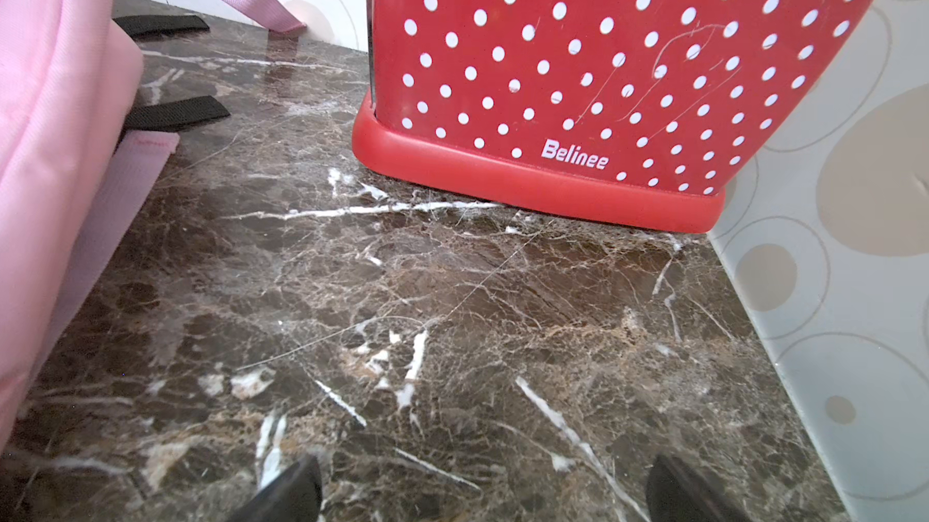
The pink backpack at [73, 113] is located 19 centimeters from the end effector's fingertips.
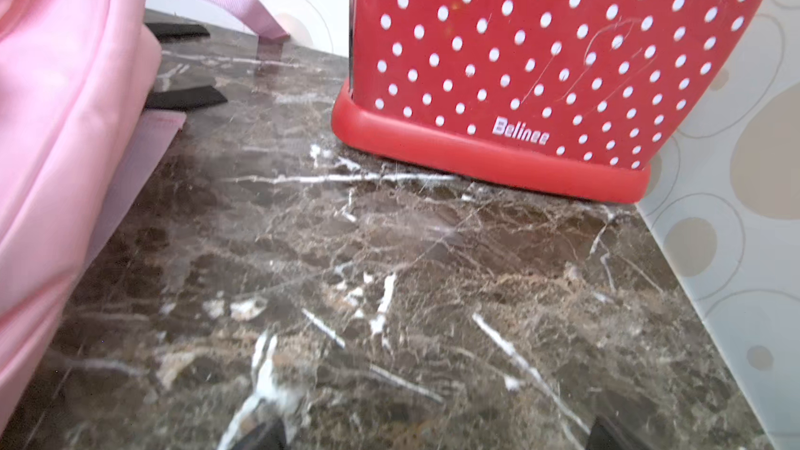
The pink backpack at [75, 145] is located 17 centimeters from the end effector's fingertips.
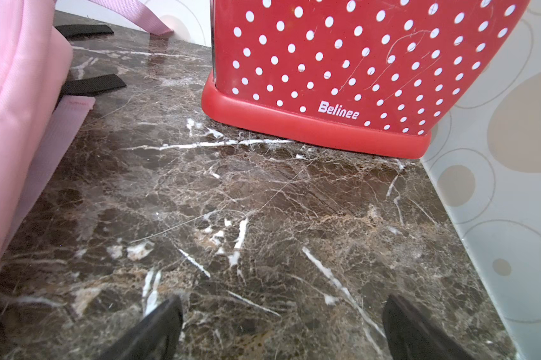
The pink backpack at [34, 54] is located 21 centimeters from the end effector's fingertips.
